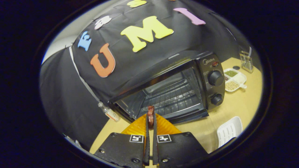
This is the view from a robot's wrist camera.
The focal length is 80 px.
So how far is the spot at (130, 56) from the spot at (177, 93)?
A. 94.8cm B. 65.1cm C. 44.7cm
C

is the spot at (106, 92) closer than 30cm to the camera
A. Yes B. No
B

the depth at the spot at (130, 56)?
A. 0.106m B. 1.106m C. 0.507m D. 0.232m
C

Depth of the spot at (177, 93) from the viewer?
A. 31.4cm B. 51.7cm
A

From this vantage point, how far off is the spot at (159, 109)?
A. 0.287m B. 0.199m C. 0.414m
A

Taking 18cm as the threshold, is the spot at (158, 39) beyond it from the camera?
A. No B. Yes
B

